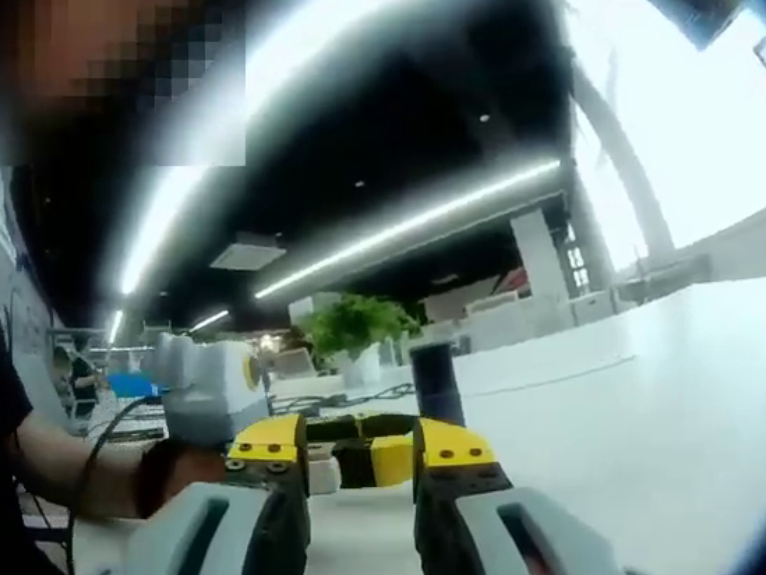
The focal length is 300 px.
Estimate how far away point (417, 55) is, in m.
1.753
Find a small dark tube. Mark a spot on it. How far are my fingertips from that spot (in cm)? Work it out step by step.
Where the fingertips would meet: at (396, 400), depth ≈ 12.8 cm
Small dark tube: at (437, 394), depth ≈ 19.5 cm
Forward = object depth − fingertip depth = 19.5 − 12.8 = 6.7 cm
Right of the fingertips ≈ 3.5 cm
Down from the fingertips ≈ 2.6 cm
Total distance = √(forward² + right² + down²) = √(6.7² + 3.5² + 2.6²) = 8.0 cm
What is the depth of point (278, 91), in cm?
184.2
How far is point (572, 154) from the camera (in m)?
3.120
